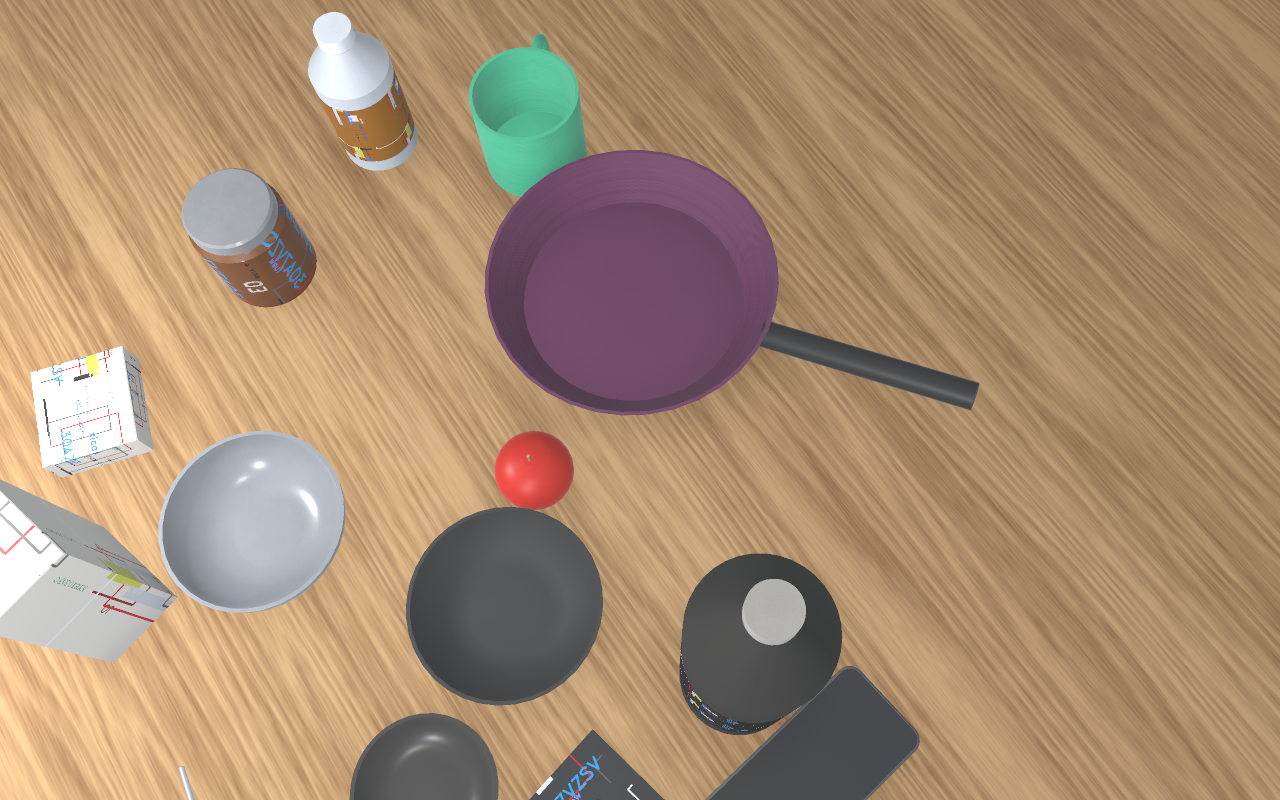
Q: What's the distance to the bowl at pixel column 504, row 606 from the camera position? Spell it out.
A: Eight hundred thirty-three millimetres.
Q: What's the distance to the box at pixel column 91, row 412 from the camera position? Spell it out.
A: Eight hundred sixty-eight millimetres.
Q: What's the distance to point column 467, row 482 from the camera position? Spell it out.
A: Eight hundred seventy-one millimetres.
